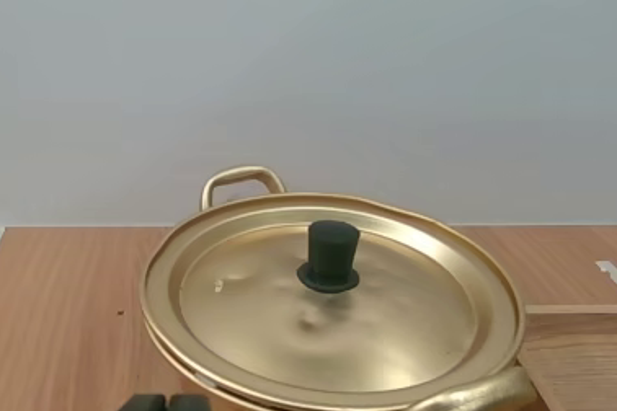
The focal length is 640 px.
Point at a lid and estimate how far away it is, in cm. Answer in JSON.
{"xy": [312, 304], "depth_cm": 27.0}
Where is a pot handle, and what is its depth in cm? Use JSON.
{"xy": [500, 393], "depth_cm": 20.4}
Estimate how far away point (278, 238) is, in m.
0.328
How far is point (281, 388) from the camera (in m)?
0.231
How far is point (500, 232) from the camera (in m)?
0.500
